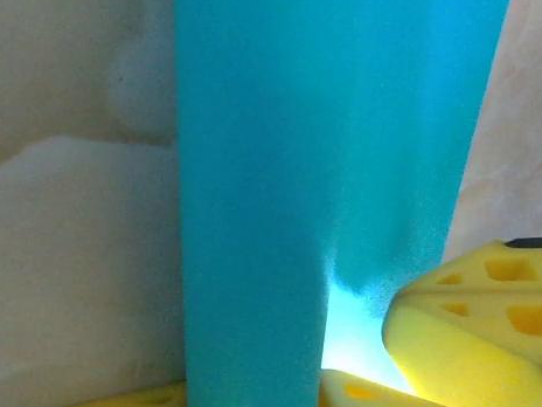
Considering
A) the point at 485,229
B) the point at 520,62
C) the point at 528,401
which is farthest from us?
the point at 485,229

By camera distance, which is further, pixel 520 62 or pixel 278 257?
pixel 520 62

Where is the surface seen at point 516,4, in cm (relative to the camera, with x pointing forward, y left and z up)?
(10.9, -5.6, 4.6)

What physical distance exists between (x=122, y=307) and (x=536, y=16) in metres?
0.117

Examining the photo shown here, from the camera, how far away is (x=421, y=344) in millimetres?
102

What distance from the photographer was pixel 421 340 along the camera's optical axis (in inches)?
4.03

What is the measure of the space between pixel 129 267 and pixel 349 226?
0.152ft

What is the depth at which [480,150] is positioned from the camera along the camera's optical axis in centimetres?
12.3

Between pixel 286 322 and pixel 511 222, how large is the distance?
11.7 cm

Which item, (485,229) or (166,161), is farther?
(485,229)

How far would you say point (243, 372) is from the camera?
0.208ft

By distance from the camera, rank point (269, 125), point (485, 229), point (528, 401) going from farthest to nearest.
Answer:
1. point (485, 229)
2. point (528, 401)
3. point (269, 125)

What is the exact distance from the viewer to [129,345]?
2.94 inches

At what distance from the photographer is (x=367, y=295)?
0.108 metres

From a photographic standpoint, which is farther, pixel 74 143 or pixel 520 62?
pixel 520 62

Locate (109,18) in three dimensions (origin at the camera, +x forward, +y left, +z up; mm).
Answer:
(56, 20, 23)

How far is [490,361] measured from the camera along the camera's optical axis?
8.9cm

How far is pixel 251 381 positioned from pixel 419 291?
0.058m

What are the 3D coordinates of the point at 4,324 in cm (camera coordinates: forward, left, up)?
(6.1, 3.7, -1.7)

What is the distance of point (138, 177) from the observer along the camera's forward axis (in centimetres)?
6.6

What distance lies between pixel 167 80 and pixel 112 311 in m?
0.036

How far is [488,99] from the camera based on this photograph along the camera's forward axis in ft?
0.382
